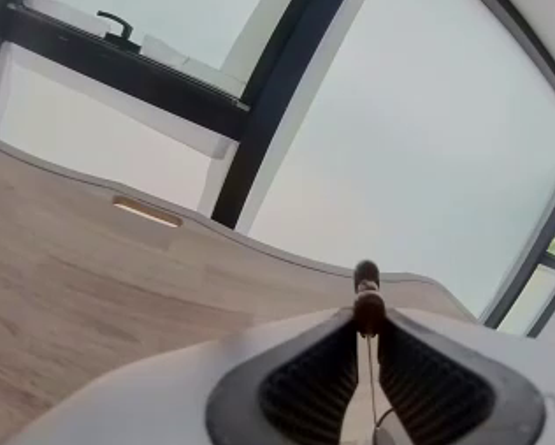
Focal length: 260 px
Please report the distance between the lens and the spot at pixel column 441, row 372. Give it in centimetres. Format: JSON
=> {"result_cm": 6.0}
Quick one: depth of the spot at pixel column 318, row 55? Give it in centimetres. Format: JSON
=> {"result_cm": 69.6}
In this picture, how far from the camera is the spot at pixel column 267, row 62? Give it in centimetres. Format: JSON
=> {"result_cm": 62.5}
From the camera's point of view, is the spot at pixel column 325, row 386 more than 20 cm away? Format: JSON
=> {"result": false}
